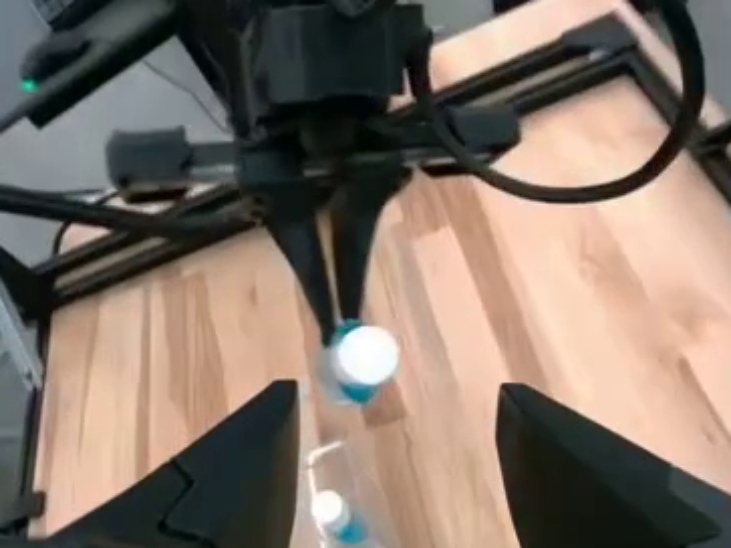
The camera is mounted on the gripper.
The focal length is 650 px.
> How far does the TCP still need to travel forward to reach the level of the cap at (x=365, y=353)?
4.9 inches
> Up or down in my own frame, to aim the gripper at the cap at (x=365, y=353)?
Down
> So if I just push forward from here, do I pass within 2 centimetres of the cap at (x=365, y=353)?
No
